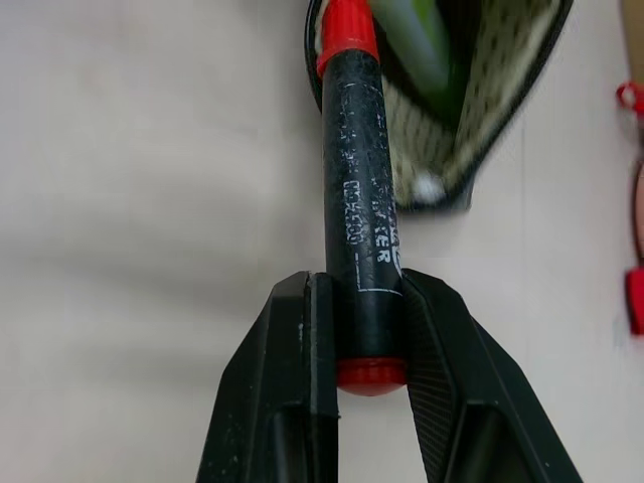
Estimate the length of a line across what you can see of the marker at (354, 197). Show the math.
True span ≈ 1.7 cm
Endpoints: (324, 199), (392, 195)
Span in pixels = √((392 - 324)² + (199 - 195)²) = 68 px
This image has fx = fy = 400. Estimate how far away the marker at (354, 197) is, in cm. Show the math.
Distance from the camera = focal length · true span / span in pixels = 400 · 1.7 / 68 = 10.0 cm
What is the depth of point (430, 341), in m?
0.068
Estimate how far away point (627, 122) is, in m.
0.415
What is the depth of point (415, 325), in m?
0.078
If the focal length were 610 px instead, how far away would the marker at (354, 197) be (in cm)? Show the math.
Distance from the camera = focal length · true span / span in pixels = 610 · 1.7 / 68 = 15.2 cm
